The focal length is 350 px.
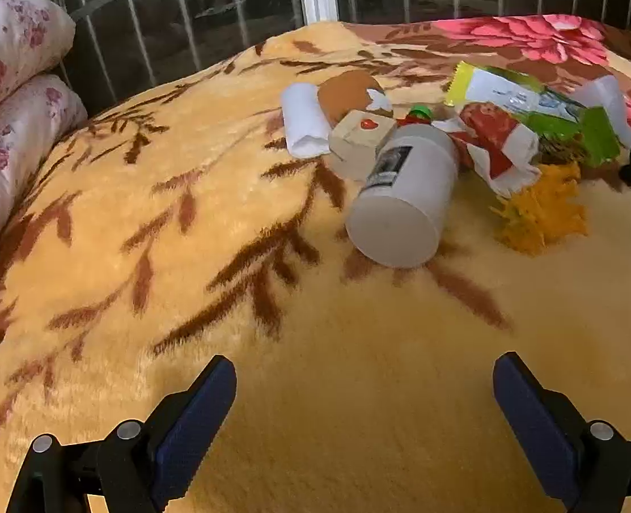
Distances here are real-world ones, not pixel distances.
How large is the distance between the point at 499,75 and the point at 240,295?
0.764 feet

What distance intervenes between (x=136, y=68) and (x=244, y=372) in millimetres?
743

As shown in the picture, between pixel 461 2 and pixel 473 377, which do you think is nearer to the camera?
pixel 473 377

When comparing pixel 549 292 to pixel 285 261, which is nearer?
pixel 549 292

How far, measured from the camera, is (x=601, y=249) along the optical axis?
151mm

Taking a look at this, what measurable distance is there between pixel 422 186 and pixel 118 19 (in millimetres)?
745

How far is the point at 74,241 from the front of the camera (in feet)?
0.790

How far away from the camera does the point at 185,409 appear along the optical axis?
3.23 inches

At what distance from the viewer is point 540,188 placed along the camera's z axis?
16.6 cm

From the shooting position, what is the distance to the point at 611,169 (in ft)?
0.682

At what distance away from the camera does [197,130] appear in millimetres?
326

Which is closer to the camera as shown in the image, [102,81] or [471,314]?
[471,314]

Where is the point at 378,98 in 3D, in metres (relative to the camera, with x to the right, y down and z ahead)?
(0.044, -0.119, 0.240)

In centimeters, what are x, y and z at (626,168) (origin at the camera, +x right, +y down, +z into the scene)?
(25.1, -7.7, 19.5)

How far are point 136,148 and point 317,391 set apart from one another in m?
0.319

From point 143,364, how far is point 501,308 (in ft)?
0.543

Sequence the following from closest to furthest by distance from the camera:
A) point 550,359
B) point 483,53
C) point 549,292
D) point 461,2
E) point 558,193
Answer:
point 550,359 < point 549,292 < point 558,193 < point 483,53 < point 461,2

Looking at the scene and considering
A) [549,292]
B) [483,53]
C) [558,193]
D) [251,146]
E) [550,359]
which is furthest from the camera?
[483,53]

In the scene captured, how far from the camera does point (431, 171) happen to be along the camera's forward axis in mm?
164

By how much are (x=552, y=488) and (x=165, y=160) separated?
0.330 metres

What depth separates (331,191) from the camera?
0.731 feet

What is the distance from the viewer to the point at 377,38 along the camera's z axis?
463 mm

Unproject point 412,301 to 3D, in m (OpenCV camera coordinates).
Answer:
(0.043, 0.020, 0.150)
